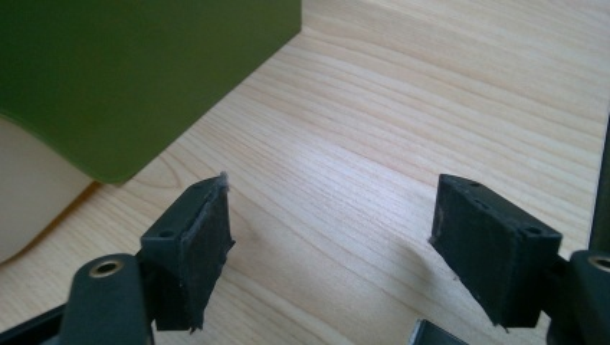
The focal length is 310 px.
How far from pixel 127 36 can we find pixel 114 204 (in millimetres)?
63

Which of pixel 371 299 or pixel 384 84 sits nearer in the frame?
pixel 371 299

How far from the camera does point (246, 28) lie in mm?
145

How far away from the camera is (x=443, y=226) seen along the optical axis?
88mm

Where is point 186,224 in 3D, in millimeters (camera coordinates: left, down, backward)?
(25, 11, -66)

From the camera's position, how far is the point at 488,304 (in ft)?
0.229

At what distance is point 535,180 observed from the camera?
129 millimetres

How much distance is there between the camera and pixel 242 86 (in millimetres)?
158

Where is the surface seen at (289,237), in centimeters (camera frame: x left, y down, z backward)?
(0.5, 2.4, -11.5)

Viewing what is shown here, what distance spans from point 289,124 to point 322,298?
77mm

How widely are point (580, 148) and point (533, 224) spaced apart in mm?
110

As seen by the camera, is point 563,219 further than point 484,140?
No

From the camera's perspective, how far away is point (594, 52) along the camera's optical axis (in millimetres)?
177

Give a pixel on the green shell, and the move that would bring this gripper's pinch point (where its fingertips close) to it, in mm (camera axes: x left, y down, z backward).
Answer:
[130,79], offset (69, -38, 5)

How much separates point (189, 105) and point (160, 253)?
0.296 feet

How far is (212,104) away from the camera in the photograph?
14.8 centimetres

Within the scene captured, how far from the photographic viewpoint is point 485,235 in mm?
70

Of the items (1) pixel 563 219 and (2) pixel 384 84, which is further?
(2) pixel 384 84
